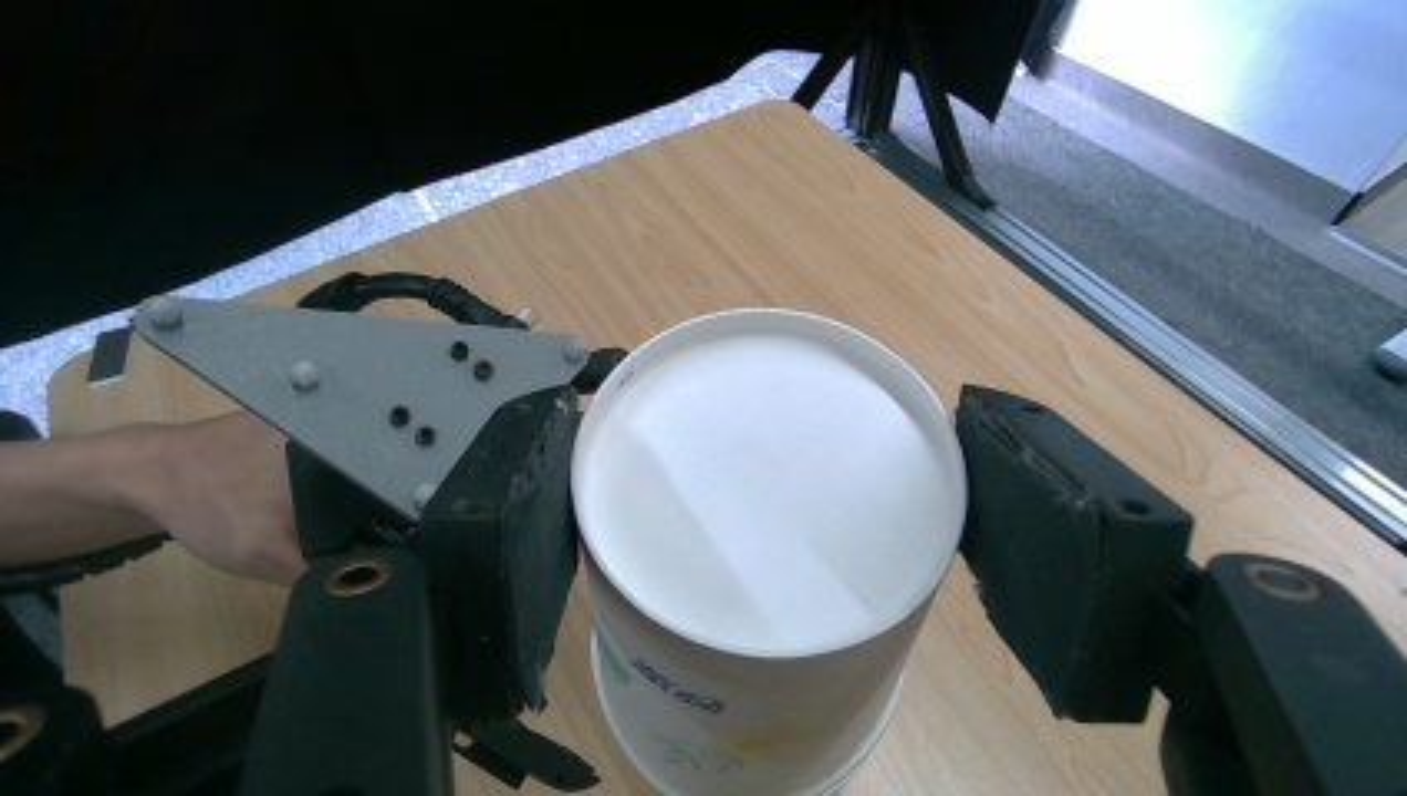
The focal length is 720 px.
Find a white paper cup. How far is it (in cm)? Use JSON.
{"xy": [768, 482], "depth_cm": 9.2}
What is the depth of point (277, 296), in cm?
49.7
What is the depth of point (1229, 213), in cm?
149.3
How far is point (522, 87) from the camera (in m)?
1.335
